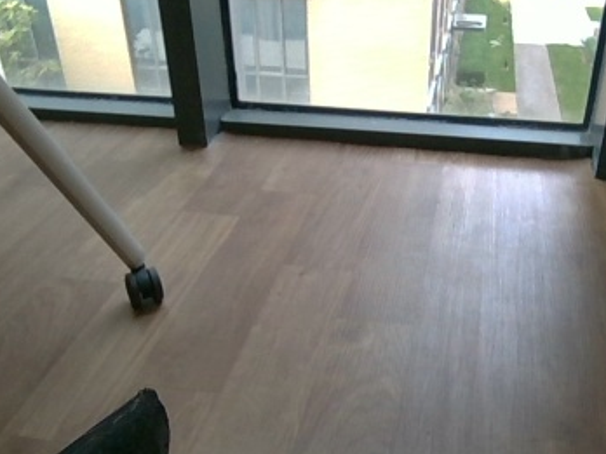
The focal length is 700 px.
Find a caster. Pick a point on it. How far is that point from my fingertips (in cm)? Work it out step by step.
Where the fingertips would meet: pixel (441, 415), depth ~ 10.2 cm
Caster: pixel (143, 280), depth ~ 91.6 cm
Ahead = object depth - fingertip depth = 91.6 - 10.2 = 81.4 cm
Right of the fingertips ~ -32.2 cm
Down from the fingertips ~ -0.5 cm
Total distance = sqrt(ahead**2 + right**2 + down**2) = sqrt(81.4**2 + (-32.2)**2 + (-0.5)**2) = 87.5 cm
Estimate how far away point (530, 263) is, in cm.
103.7
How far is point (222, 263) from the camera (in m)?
1.027
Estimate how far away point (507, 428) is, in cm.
75.6
